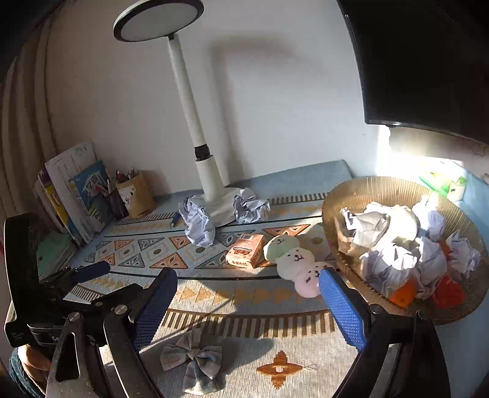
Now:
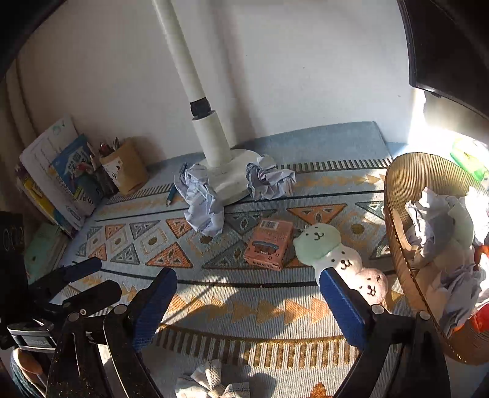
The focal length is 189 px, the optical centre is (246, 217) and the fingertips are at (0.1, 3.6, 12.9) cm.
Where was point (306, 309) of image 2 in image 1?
[271, 295]
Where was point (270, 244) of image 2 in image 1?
[245, 248]
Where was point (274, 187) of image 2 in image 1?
[253, 212]
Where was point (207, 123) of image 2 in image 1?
[206, 164]
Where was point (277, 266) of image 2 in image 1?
[250, 264]
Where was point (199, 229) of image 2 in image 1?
[195, 242]
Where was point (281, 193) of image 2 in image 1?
[258, 217]
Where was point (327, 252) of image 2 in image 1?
[286, 251]
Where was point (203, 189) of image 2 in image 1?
[200, 212]
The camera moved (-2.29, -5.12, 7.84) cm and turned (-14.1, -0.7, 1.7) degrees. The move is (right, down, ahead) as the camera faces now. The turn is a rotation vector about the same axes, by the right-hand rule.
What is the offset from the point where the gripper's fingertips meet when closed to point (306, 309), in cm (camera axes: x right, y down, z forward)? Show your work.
Same point in image 1: (271, 295)
Lens distortion: too large to triangulate
Depth ≈ 16.3 cm
Right of the camera ≈ 5.8 cm
Down from the camera ≈ 9.0 cm
From the fingertips = (right, down, depth) − fingertips = (5.8, 9.0, 16.3) − (0.1, 3.6, 12.9) = (5.7, 5.4, 3.4) cm
Between the fingers? no
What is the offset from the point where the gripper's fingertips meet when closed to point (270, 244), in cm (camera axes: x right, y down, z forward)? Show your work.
Same point in image 1: (245, 248)
Lens distortion: small
Corrected for the turn = (245, 248) rotated by (14.1, 0.7, -1.7) degrees = (248, 201)
Parallax in y = 201 − 244 = -43 px
Pixels from centre = 201 − 217 = -16 px
Depth = (focal length × move down − pixels from centre × move ahead) / parallax = (189 × (-5.12) − (-16) × 7.84) / (-43) = (-967.68 − (-125.44)) / (-43) = -842.24 / (-43) = 19.6 cm
Right of the camera = (x − centre x) × depth / focal length = (270 − 246) × 19.6 / 189 = 2.5 cm
Down from the camera = (y − centre y) × depth / focal length = (244 − 217) × 19.6 / 189 = 2.8 cm
From the fingertips = (right, down, depth) − fingertips = (2.5, 2.8, 19.6) − (0.1, 3.6, 12.9) = (2.4, -0.8, 6.7) cm
Between the fingers? no
